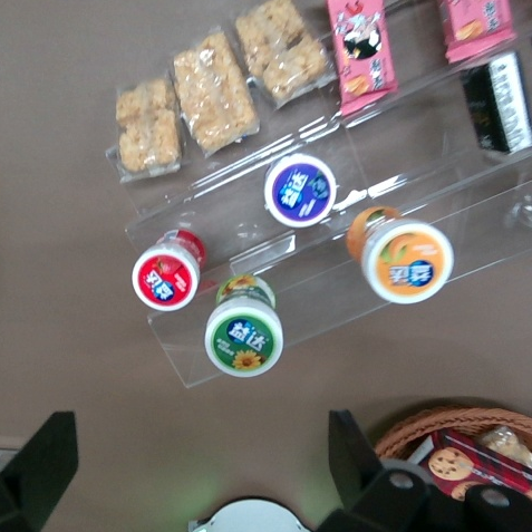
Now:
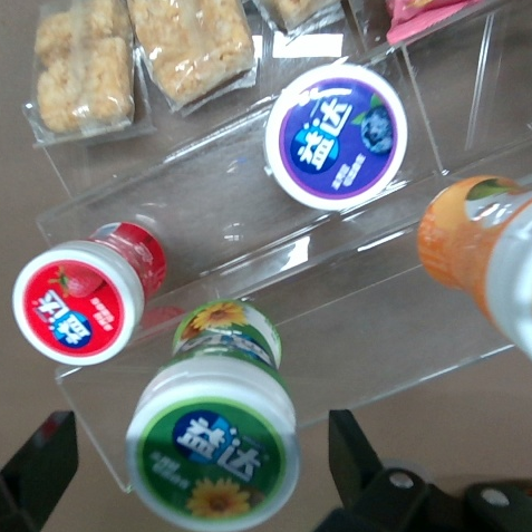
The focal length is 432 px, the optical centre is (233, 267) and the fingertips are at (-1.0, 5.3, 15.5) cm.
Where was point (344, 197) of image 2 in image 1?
[304, 221]
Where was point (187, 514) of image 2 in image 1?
[233, 368]
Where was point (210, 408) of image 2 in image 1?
[243, 318]
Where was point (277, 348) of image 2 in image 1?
[272, 299]
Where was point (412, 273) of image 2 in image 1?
[346, 260]
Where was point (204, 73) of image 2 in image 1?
[226, 134]
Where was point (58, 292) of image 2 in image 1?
[157, 271]
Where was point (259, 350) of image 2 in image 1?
[263, 297]
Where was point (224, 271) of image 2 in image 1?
[241, 258]
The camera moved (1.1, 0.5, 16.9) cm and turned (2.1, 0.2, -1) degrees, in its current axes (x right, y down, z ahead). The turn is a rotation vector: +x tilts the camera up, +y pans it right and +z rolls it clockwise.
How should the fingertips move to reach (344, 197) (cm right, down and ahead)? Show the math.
In image 1: (304, 221)
Lens distortion: small
Without the rotation = (304, 221) rotated by (-2.1, -0.2, 1) degrees = (303, 238)
Parallax in x = 303 − 344 = -41 px
Pixels from centre = 303 − 233 = 70 px
Depth = (focal length × move right − pixels from centre × move ahead) / parallax = (432 × 1.1 − 70 × 16.9) / (-41) = (475.2 − 1183) / (-41) = -707.8 / (-41) = 17.3 cm
Right of the camera = (x − centre x) × depth / focal length = (344 − 233) × 17.3 / 432 = 4.4 cm
Down from the camera = (y − centre y) × depth / focal length = (197 − 267) × 17.3 / 432 = -2.8 cm
From the fingertips = (right, down, depth) − fingertips = (4.4, -2.8, 17.3) − (-1.0, 5.3, 15.5) = (5.4, -8.1, 1.8) cm
Is that point where the fingertips would close? no
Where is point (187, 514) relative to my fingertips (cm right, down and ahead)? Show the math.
In image 1: (233, 368)
Lens distortion: small
Without the rotation = (233, 368) rotated by (-2.1, -0.2, 1) degrees = (230, 385)
Parallax in y = 385 − 514 = -129 px
Pixels from centre = 385 − 267 = 118 px
Depth = (focal length × move down − pixels from centre × move ahead) / parallax = (432 × 0.5 − 118 × 16.9) / (-129) = (216 − 1994.2) / (-129) = -1778.2 / (-129) = 13.8 cm
Right of the camera ≈ -1.5 cm
Down from the camera ≈ 8.1 cm
From the fingertips = (right, down, depth) − fingertips = (-1.5, 8.1, 13.8) − (-1.0, 5.3, 15.5) = (-0.5, 2.8, -1.7) cm
Is that point where the fingertips would close? no
